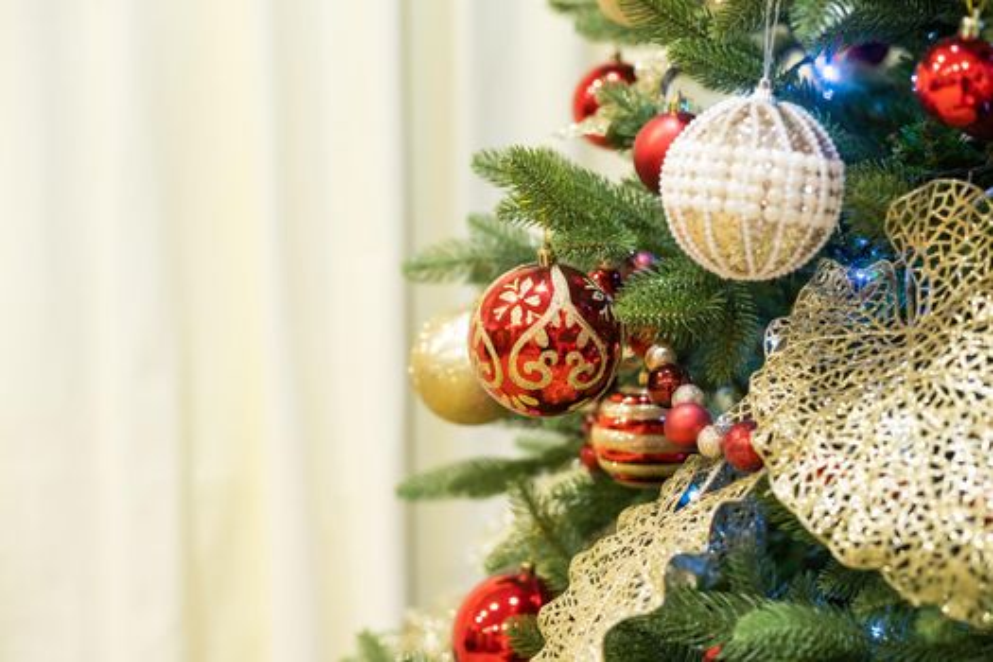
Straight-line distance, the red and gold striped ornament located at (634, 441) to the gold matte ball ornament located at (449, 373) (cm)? around 15.9cm
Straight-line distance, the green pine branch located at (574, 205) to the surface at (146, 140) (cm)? around 59.4cm
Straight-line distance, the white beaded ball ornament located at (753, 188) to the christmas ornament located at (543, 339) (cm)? around 14.9cm
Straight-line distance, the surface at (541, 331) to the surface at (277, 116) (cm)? around 59.4cm
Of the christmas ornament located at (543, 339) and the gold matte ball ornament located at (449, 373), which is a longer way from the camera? the gold matte ball ornament
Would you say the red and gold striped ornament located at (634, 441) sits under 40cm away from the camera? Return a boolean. false
